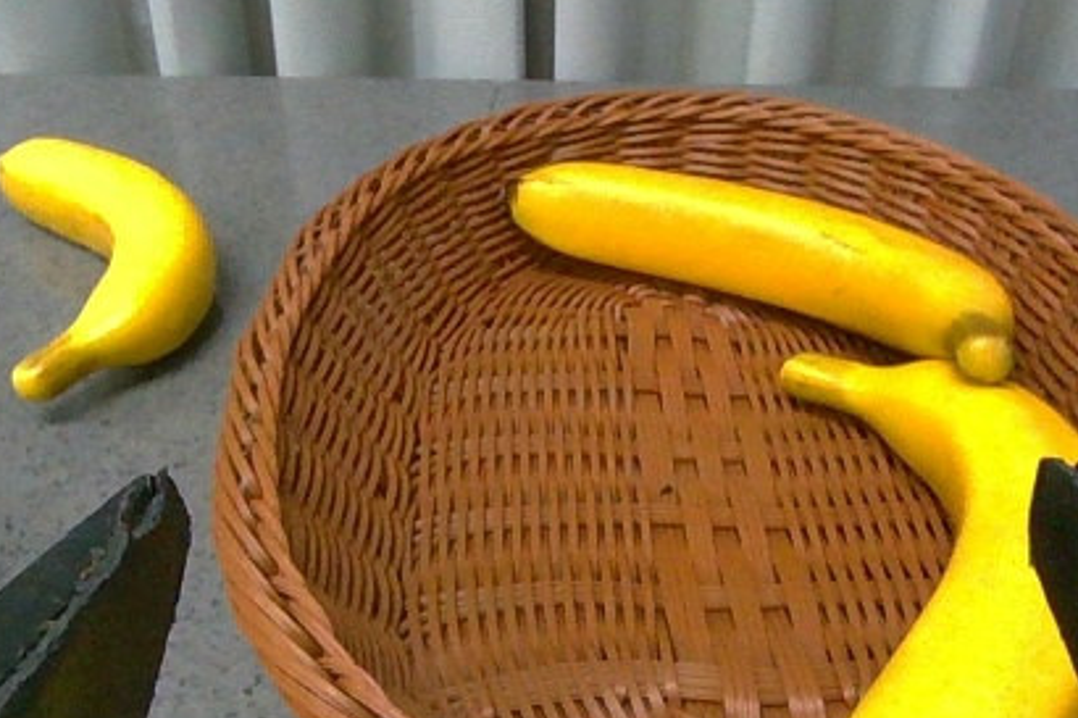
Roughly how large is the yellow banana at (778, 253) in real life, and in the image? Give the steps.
True size ~ 17.3 cm
Edges: (526, 176), (1014, 326)
Size in pixels = sqrt((1014 - 526)**2 + (326 - 176)**2) = 511 px
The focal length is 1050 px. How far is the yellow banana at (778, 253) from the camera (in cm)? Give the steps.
Distance = focal length * true size / size in pixels = 1050 * 17.3 / 511 = 35.5 cm
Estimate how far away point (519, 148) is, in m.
0.402
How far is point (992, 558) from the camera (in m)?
0.229
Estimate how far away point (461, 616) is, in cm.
26.6
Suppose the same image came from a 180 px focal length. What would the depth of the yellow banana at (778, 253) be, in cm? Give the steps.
Distance = focal length * true size / size in pixels = 180 * 17.3 / 511 = 6.1 cm
